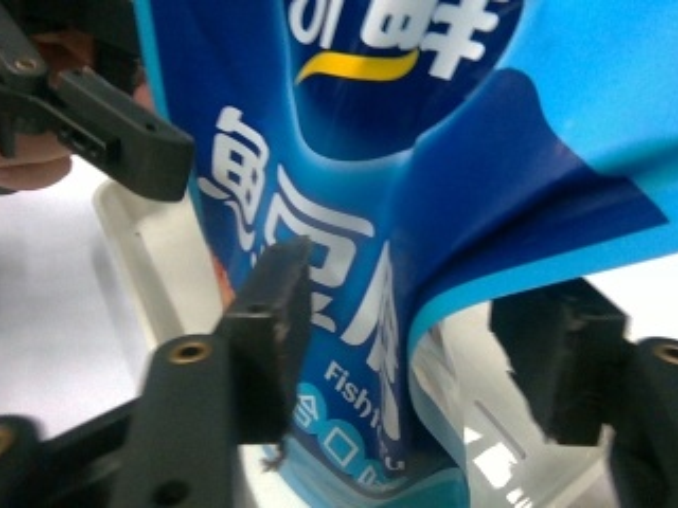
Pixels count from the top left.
Input: Along the viewing direction, how far away is the surface at (268, 89)? Roughly is fine.
Output: About 13 cm from the camera.
Input: Quick one: depth of the surface at (255, 331)? Roughly is fine.
Output: It's 7 cm away.
Input: Could you estimate how far the surface at (643, 210) is from the camera? Roughly is fine.
Output: Looks like 6 cm.
Input: I want to know how far the surface at (255, 331) is from the surface at (537, 274). Roughly is fine.
Output: It's about 4 cm.
Input: Tell me the distance from the viewpoint to the surface at (441, 45). Roughly is fine.
Output: The surface at (441, 45) sits about 9 cm away.
Input: Please tell me the depth of the surface at (547, 422) as seen from the camera. Roughly is fine.
Output: It's about 8 cm away.
